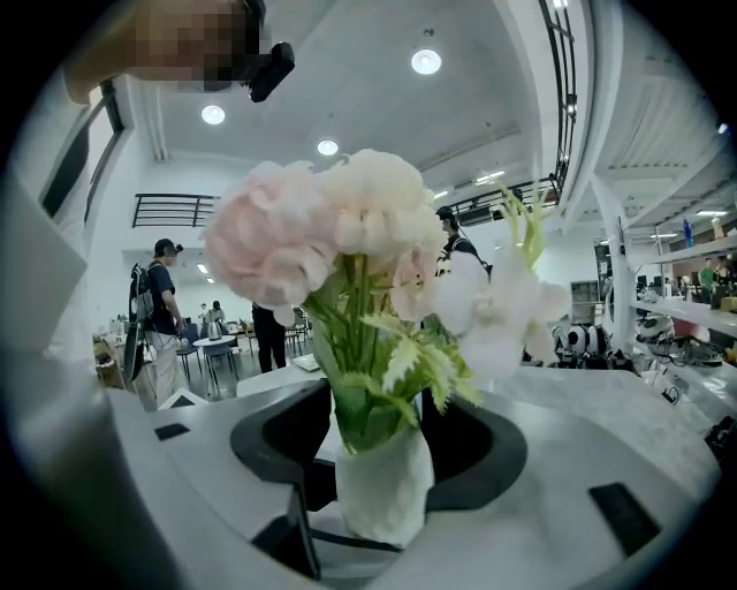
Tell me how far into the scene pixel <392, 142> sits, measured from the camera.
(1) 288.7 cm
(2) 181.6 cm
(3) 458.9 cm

(3)

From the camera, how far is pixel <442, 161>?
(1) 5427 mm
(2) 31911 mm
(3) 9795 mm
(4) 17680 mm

(1)

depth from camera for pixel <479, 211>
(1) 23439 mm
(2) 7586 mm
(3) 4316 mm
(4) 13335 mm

(3)

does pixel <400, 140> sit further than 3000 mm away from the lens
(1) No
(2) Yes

(2)

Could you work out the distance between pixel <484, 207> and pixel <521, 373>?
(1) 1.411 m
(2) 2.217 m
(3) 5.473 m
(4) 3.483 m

(3)

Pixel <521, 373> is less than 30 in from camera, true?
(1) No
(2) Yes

(2)

